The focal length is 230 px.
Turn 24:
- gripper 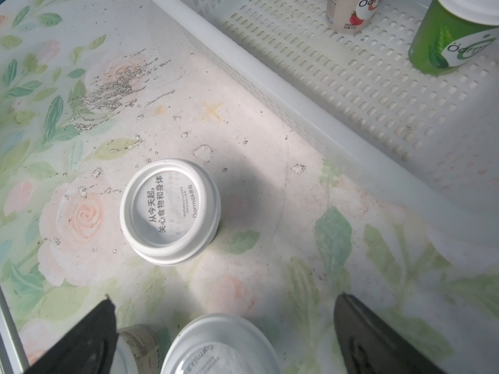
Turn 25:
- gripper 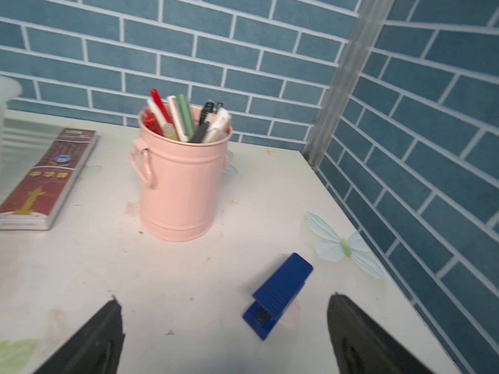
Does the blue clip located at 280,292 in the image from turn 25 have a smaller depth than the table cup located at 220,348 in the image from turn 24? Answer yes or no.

no

